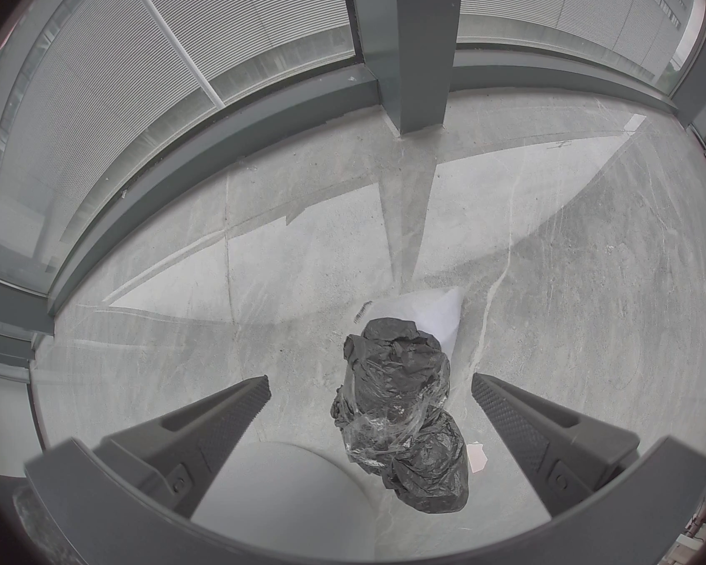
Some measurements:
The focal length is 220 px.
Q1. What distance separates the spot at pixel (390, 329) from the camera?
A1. about 12.6 centimeters

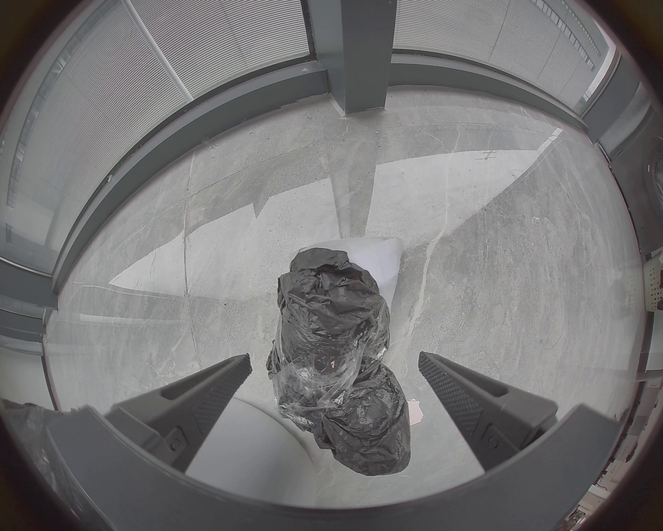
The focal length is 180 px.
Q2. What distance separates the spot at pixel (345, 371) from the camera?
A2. about 8.6 centimeters

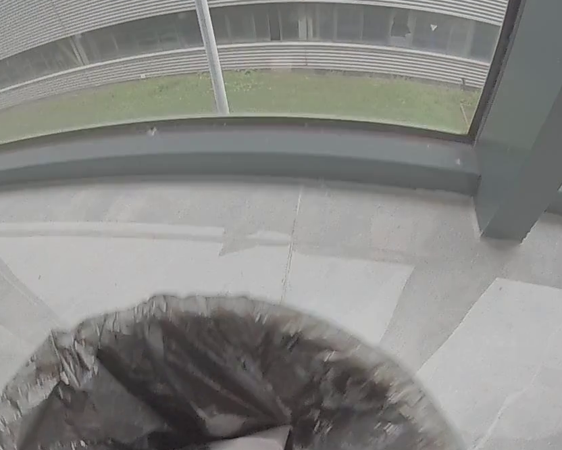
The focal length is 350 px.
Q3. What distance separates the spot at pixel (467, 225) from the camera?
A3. about 44.7 centimeters

